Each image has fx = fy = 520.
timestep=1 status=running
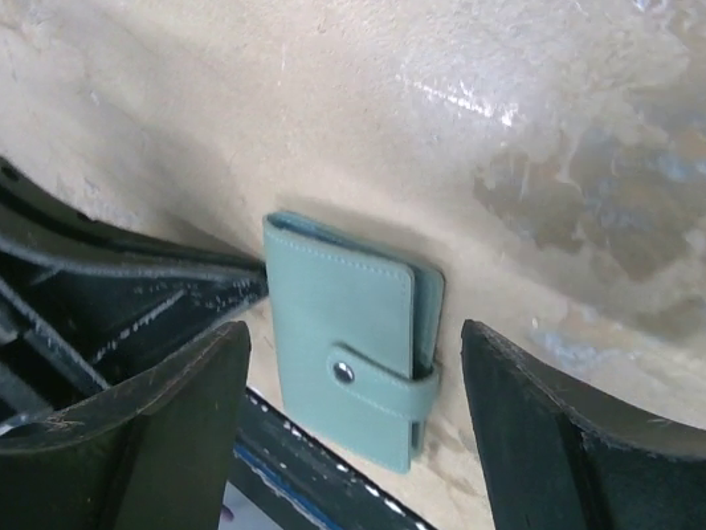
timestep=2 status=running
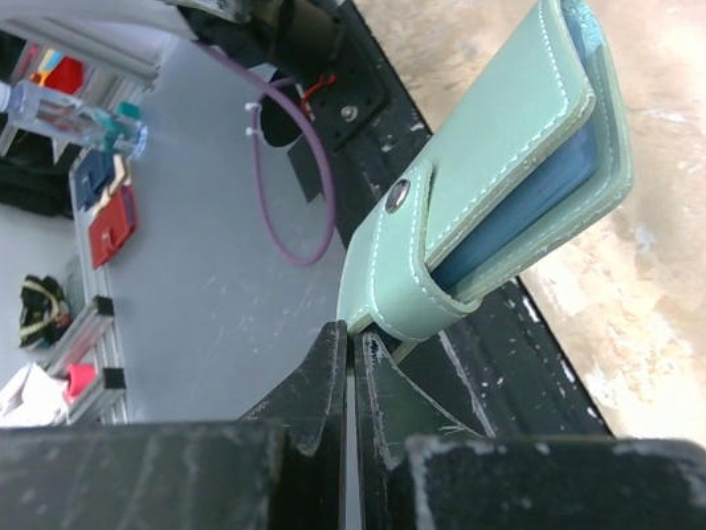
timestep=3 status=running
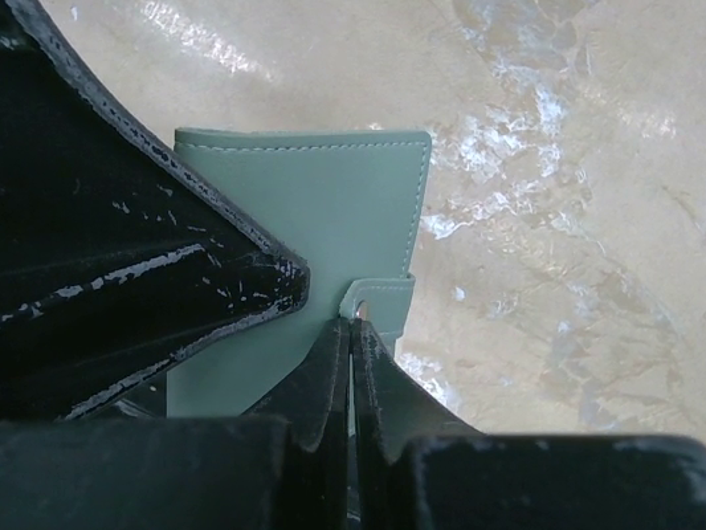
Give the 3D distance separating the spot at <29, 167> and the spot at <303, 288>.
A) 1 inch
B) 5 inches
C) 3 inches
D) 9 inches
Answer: C)
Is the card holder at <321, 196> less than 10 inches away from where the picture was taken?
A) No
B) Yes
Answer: B)
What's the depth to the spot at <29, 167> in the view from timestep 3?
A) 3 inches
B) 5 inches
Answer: A)
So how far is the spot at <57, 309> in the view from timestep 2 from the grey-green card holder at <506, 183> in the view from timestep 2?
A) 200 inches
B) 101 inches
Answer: B)
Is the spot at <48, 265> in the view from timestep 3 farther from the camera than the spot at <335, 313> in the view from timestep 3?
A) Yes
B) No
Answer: B)
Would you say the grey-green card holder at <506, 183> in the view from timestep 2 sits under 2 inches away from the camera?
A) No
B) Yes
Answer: A)
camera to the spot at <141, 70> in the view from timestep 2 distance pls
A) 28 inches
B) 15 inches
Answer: A)
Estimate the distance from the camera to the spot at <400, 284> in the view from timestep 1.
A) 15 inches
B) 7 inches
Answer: B)
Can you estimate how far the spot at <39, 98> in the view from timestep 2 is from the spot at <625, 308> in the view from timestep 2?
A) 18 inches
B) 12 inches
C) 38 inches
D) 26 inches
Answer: D)
